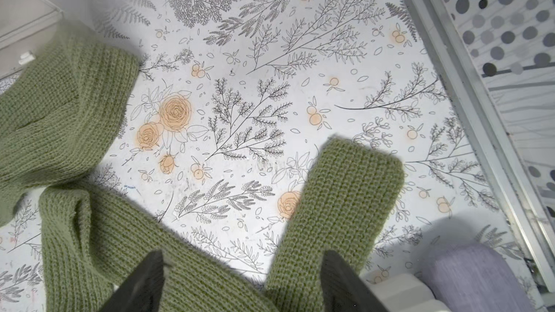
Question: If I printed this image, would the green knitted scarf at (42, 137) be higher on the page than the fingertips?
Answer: yes

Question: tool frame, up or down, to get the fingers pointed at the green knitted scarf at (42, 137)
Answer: down

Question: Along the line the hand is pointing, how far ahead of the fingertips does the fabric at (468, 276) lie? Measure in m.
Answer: about 0.066m

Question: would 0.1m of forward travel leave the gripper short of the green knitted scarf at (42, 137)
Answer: yes

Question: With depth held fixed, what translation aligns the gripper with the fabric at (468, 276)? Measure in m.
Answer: 0.181m to the right / 0.104m down

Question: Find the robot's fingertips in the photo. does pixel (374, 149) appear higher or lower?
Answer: higher

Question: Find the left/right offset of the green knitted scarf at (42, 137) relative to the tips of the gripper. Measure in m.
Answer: 0.248m to the left

